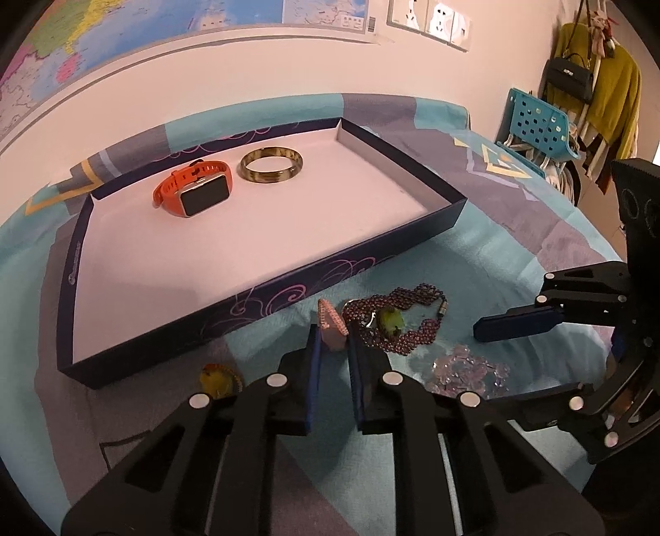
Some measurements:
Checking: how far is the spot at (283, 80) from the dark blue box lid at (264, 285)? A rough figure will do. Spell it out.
Twelve inches
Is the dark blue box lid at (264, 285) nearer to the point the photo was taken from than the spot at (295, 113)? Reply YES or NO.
YES
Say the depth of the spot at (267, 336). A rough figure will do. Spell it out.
Five inches
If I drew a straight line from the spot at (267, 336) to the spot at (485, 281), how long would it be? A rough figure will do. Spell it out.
Six inches
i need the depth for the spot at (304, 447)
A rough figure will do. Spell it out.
Four inches
